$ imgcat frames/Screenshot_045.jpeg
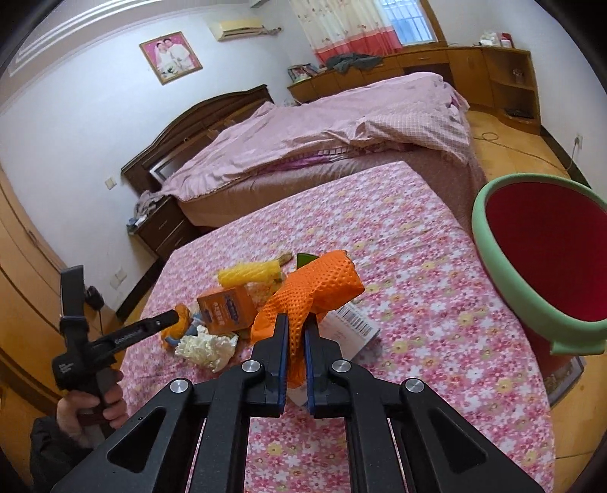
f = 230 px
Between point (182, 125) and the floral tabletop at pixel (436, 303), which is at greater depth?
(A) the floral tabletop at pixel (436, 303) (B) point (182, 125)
(B)
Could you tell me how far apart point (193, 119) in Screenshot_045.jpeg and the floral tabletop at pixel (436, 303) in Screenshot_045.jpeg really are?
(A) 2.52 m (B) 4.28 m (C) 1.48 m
(A)
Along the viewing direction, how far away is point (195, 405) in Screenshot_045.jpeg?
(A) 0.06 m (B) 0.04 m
(A)
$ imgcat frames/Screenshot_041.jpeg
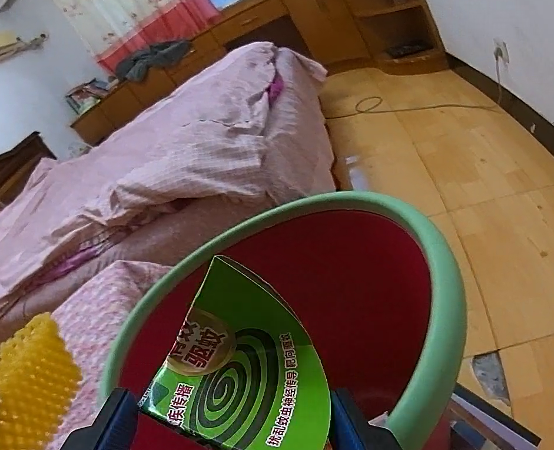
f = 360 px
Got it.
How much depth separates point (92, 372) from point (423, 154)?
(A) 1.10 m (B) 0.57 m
(A)
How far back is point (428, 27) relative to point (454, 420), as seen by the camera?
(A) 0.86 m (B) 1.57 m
(B)
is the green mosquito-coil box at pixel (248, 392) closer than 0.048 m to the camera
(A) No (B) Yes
(A)
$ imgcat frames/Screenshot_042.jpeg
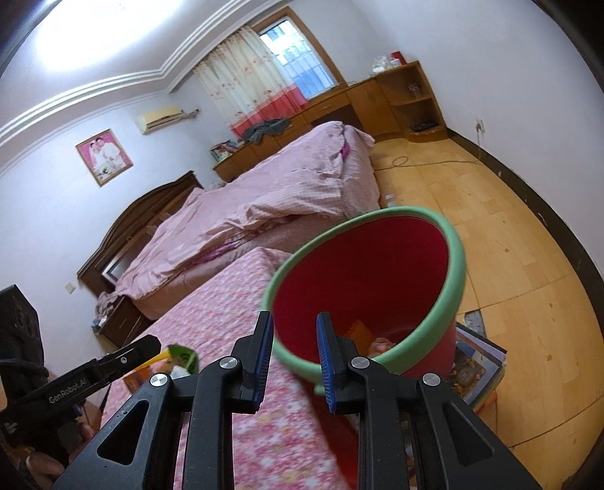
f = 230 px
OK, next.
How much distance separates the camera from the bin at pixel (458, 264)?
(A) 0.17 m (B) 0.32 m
(A)
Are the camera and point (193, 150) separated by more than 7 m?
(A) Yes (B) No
(B)
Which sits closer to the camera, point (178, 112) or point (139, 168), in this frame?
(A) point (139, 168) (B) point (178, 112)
(A)
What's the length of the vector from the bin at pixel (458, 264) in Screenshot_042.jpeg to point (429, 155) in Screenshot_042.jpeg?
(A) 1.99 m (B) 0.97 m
(A)
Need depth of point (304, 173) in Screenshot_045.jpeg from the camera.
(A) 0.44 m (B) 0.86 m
(B)
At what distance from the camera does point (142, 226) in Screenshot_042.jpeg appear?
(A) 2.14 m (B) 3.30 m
(A)
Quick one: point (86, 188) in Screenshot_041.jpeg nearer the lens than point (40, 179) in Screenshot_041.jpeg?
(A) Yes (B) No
(A)
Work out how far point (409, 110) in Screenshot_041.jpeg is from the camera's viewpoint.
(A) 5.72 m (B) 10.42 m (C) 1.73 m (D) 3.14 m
(C)
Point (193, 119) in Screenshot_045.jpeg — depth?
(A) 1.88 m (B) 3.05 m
(A)
